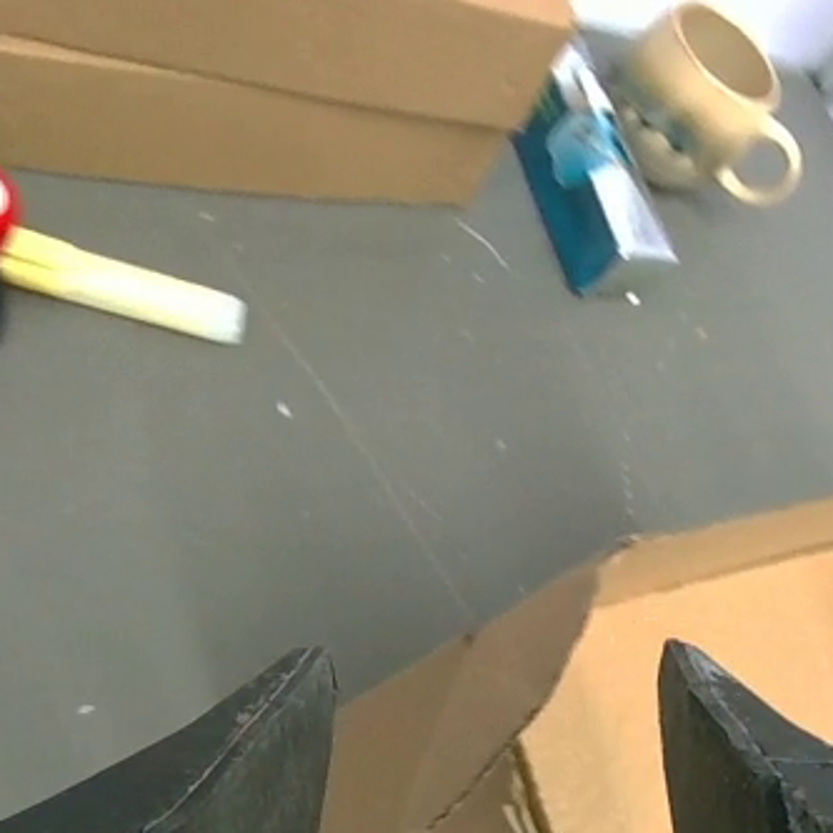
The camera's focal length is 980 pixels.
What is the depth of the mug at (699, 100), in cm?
61.2
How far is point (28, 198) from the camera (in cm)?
42.1
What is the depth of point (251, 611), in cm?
39.4
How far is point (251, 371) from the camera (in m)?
0.441
